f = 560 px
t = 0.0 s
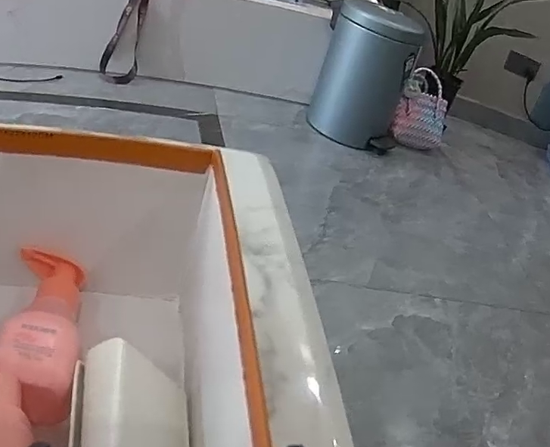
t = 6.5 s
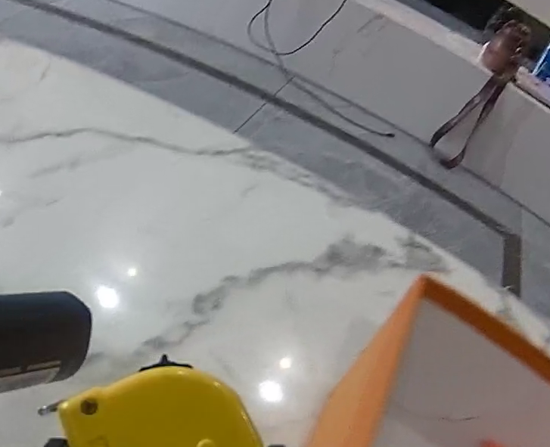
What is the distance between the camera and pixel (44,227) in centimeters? 39
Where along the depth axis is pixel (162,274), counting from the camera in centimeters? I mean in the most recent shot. 40
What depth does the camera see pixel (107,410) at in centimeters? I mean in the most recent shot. 13
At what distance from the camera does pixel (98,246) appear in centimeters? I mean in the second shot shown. 40
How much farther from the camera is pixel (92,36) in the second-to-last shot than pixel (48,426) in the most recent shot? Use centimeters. 128
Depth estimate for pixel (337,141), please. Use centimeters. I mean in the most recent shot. 152
